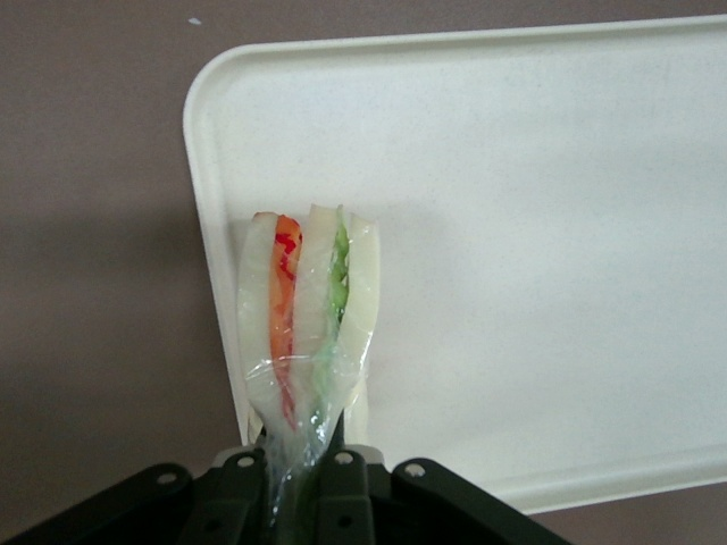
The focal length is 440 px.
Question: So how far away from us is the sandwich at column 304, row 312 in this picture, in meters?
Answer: From the viewpoint of this photo, the sandwich at column 304, row 312 is 0.135 meters away.

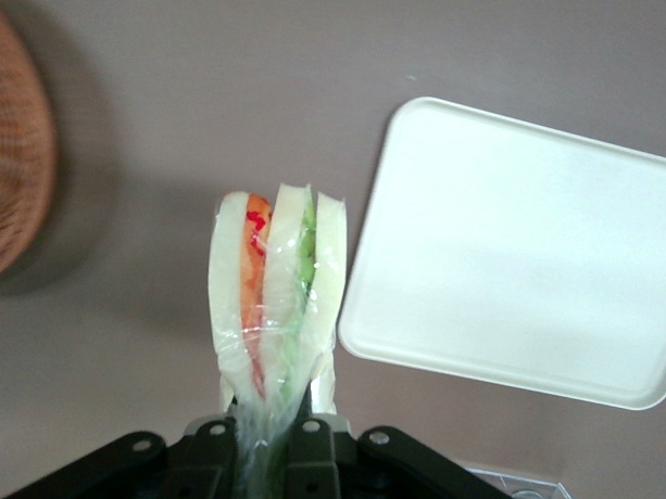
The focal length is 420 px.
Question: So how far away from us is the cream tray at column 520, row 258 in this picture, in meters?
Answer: From the viewpoint of this photo, the cream tray at column 520, row 258 is 0.425 meters away.

